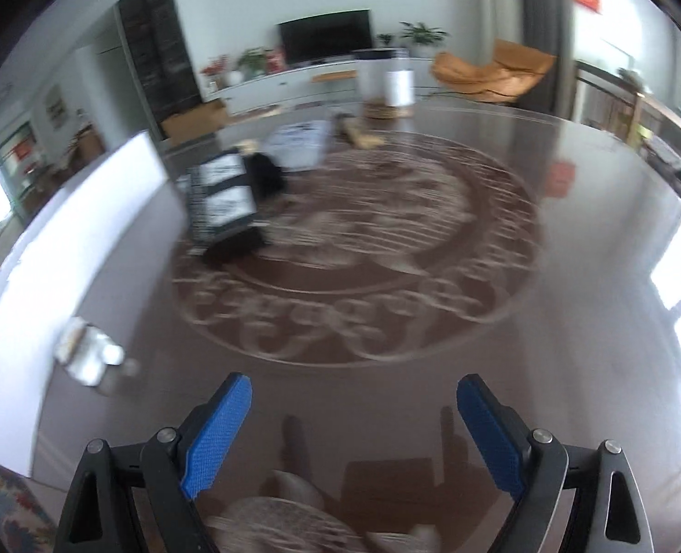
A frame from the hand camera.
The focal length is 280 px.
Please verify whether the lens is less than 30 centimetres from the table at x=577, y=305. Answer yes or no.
Yes.
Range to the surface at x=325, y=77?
205.1 centimetres.
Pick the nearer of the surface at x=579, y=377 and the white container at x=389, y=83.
The surface at x=579, y=377.
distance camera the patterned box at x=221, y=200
20.4 centimetres.
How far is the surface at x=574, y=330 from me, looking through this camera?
13.1 centimetres.
